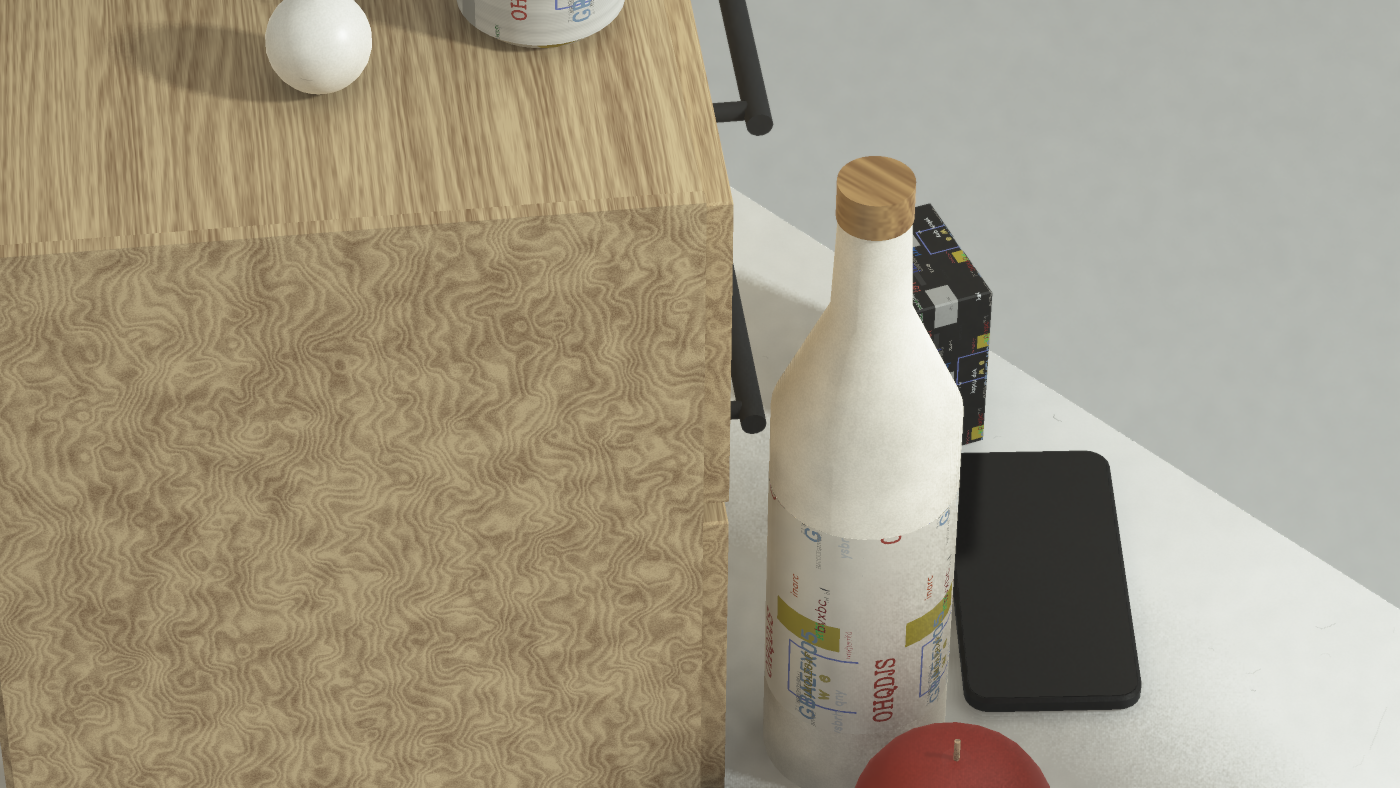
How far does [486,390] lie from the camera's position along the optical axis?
177.0 centimetres

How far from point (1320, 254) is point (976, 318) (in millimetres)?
1210

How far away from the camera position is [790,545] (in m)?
1.88

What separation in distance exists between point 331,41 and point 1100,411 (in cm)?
143.8

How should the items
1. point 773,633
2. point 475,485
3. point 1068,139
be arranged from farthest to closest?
1. point 1068,139
2. point 773,633
3. point 475,485

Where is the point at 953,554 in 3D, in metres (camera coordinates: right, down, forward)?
(0.102, 0.065, 1.899)

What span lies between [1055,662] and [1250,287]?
4.070 feet

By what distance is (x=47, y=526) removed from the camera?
1.79 meters

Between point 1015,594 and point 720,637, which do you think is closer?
point 720,637

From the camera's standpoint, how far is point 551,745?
190.3cm

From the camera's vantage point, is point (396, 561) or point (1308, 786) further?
point (1308, 786)

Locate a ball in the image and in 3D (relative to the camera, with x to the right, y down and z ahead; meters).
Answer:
(318, 44), at (-0.141, -0.129, 1.741)

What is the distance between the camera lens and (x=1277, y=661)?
2018 millimetres

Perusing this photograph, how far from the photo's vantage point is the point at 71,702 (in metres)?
1.85

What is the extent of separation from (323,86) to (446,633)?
0.770ft

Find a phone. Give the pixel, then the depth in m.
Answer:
[1042, 585], 2.039 m

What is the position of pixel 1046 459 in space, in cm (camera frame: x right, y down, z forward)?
(15.4, 2.9, 209.9)

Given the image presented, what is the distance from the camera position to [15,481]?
1770mm

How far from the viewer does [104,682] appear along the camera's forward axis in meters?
1.85
